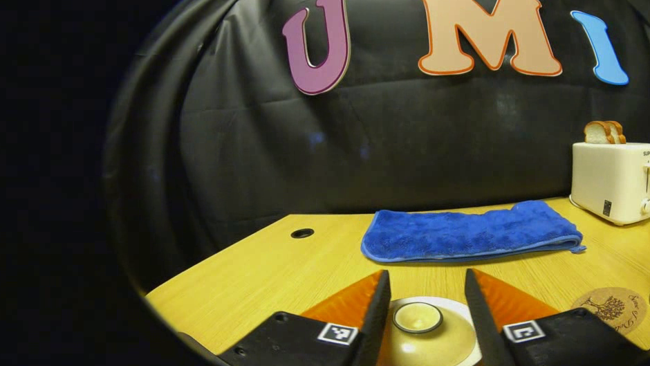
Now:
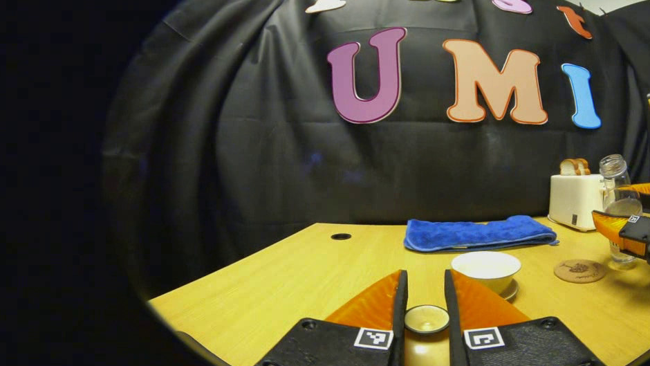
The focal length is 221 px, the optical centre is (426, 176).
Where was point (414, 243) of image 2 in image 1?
[370, 250]
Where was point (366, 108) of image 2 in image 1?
[320, 75]
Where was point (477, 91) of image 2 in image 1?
[459, 36]
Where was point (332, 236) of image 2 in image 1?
[293, 233]
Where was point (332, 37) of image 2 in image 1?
[287, 11]
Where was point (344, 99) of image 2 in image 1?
[298, 70]
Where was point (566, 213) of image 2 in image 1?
[595, 197]
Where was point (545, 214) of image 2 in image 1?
[567, 194]
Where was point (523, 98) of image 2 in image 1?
[526, 44]
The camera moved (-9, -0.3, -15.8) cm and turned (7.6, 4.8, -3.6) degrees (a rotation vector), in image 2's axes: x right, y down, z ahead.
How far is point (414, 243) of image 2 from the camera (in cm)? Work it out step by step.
Same point in image 1: (370, 250)
Lens distortion: too large to triangulate
Estimated depth ~ 42.8 cm
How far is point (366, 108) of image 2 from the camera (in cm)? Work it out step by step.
Same point in image 1: (320, 75)
Lens distortion: too large to triangulate
Estimated depth ~ 58.6 cm
